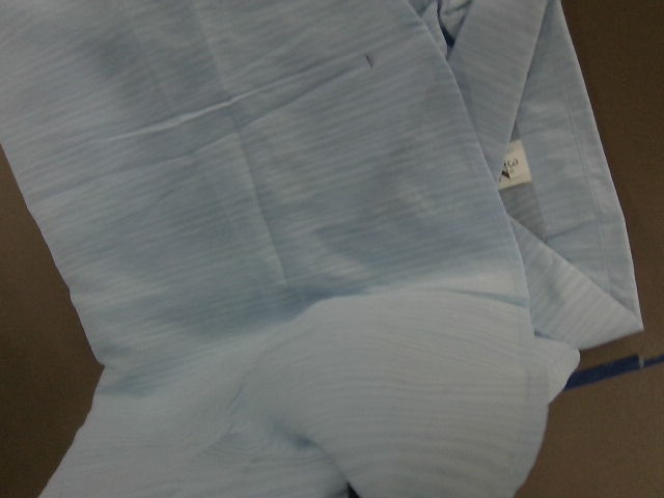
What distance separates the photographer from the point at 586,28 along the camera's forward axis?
0.868 feet

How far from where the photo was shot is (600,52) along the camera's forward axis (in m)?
0.27

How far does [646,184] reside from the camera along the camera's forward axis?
27.5 centimetres

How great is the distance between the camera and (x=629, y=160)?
27.4 centimetres

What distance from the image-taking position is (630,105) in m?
0.27

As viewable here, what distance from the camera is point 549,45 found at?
10.53 inches

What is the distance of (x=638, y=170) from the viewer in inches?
10.80

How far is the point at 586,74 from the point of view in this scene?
0.27 m

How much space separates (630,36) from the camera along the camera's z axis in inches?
10.30
